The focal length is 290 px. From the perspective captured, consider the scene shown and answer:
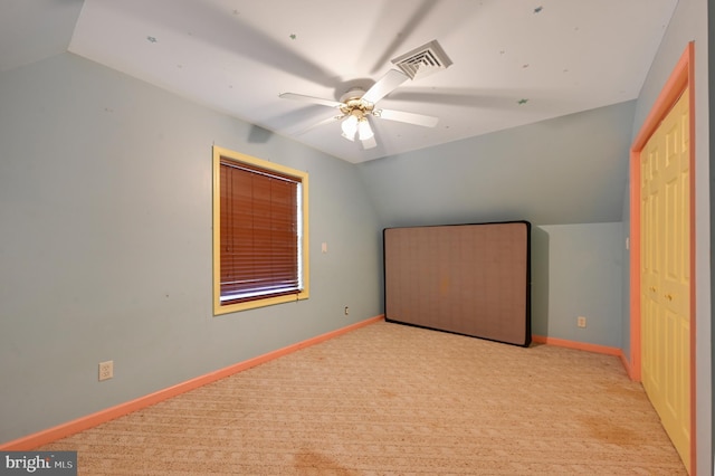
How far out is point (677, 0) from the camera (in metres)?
1.42

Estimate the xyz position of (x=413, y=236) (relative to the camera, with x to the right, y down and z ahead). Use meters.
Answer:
(0.83, -0.02, 4.29)

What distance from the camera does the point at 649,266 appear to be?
215 centimetres

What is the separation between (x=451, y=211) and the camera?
3980mm

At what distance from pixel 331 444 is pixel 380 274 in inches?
122

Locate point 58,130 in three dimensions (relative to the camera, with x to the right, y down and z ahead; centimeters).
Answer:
(-186, -67, 182)

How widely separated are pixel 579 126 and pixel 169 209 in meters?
3.61

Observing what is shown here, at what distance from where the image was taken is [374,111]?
2221 mm

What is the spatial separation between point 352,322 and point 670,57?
12.4 feet

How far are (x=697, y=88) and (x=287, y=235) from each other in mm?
3124

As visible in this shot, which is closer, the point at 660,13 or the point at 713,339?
the point at 713,339

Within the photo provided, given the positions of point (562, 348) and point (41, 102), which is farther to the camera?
point (562, 348)

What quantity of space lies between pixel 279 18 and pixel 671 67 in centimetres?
207

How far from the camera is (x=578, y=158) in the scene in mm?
2877

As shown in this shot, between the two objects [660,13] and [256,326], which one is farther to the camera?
[256,326]

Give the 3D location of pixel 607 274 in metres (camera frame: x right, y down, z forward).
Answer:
(2.71, 0.39, 3.16)

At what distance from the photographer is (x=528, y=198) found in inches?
134

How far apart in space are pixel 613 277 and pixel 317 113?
3512 millimetres

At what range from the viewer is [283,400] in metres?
2.22

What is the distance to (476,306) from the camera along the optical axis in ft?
12.2

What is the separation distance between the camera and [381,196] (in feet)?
14.2

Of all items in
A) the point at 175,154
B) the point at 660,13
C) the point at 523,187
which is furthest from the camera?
the point at 523,187

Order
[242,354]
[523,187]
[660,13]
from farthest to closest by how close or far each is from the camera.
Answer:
[523,187], [242,354], [660,13]
